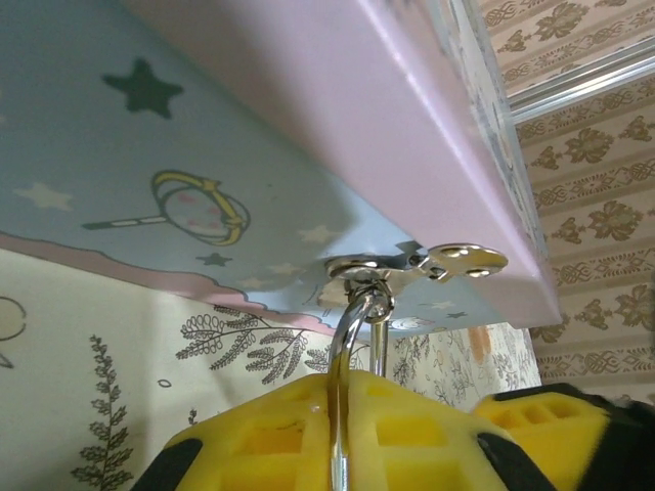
<question>In this picture, how far from the camera is the spot at x=5, y=275 (millimetres)? Just the number.</question>
<answer>67</answer>
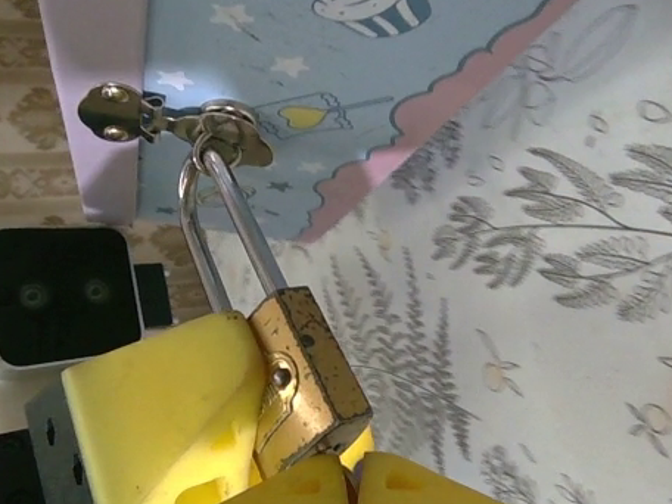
<question>In this picture, how far from the camera is the spot at x=395, y=355 (millimetres)? Just the number.</question>
<answer>214</answer>
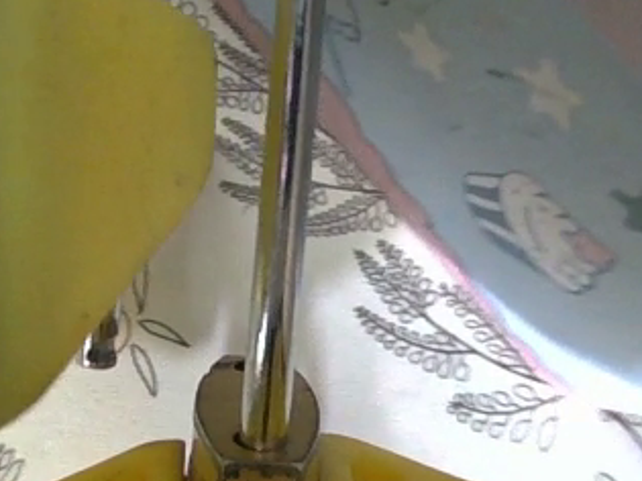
<question>In this picture, how far from the camera is the spot at x=182, y=68 (millimetres)? Just the number.</question>
<answer>66</answer>
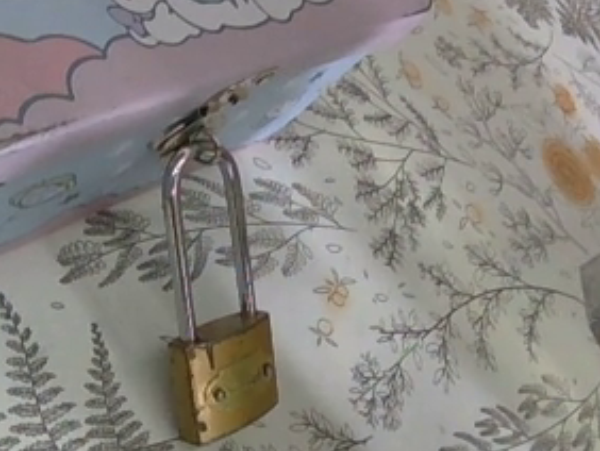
<question>In this picture, how far from the camera is the spot at x=56, y=249 (millimetres)? Just the number.</question>
<answer>213</answer>
